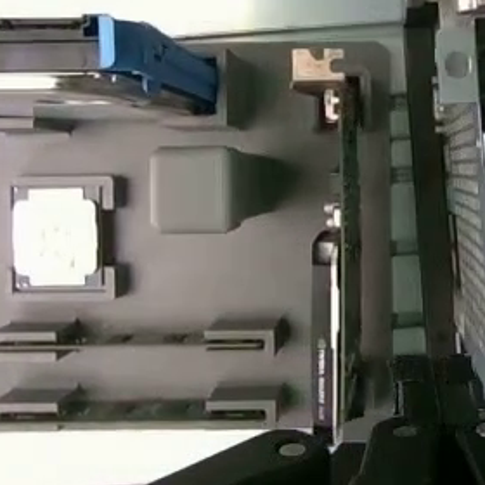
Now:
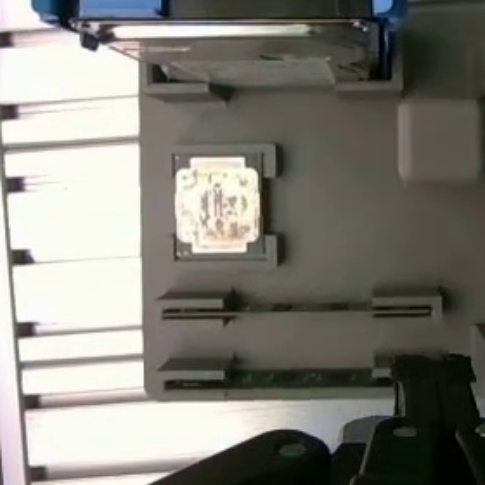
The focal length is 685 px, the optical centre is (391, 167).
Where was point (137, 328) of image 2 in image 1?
out of view
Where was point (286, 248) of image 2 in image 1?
[130, 279]
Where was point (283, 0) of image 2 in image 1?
[21, 53]
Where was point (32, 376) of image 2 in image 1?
out of view
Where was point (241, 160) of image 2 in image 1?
[79, 192]
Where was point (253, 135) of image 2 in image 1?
[93, 167]
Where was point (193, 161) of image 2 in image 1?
[31, 193]
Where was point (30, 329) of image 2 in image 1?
out of view
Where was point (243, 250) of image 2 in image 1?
[81, 282]
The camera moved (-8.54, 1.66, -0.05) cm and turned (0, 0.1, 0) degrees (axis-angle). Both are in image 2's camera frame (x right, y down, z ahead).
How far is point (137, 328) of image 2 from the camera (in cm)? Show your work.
Same point in image 1: out of view, so can't triangulate
Estimated depth ~ 37.0 cm
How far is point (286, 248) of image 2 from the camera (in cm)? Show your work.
Same point in image 1: (130, 279)
Lens distortion: small
With the camera's turn undone = (130, 279) rotated by (0, -0.1, 0) degrees = (129, 279)
Parallax in x = 129 - 286 = -157 px
Pixels from centre = 129 - 391 = -262 px
Depth = (focal length * move right - pixels from centre * move ahead) / parallax = (685 * (-8.54) - (-262) * (-0.05)) / (-157) = (-5849.9 - 13.1) / (-157) = -5863 / (-157) = 37.3 cm
